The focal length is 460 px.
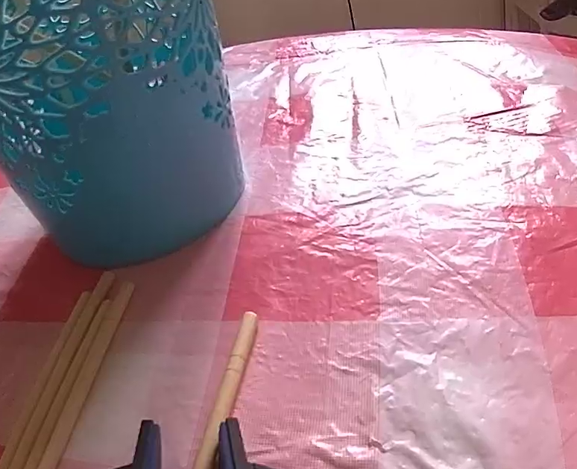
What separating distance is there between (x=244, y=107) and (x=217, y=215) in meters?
0.109

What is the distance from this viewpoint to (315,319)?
0.152 metres

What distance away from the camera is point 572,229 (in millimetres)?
165

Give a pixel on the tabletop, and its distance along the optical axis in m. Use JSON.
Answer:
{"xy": [490, 273], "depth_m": 0.156}

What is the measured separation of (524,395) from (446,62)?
239mm

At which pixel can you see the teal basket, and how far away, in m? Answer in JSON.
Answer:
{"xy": [73, 71], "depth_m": 0.125}

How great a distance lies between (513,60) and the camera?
0.282 metres

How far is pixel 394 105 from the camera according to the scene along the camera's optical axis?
0.254 meters

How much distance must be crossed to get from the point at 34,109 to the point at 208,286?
0.297 ft

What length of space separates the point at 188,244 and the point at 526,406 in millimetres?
143

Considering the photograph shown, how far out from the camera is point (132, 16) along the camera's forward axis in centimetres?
12.6

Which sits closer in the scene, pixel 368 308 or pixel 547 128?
pixel 368 308

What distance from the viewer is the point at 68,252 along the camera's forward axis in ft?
0.615

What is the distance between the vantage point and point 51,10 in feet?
0.357

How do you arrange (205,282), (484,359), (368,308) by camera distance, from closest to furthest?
(484,359)
(368,308)
(205,282)

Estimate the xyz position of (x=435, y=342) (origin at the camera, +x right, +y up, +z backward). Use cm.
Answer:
(4.8, -3.2, -13.8)

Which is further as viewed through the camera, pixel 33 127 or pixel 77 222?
pixel 77 222

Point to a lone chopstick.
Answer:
(222,408)

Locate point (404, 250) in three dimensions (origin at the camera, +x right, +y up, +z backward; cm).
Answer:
(4.4, -0.5, -17.0)

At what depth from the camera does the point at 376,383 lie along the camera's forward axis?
0.130 m
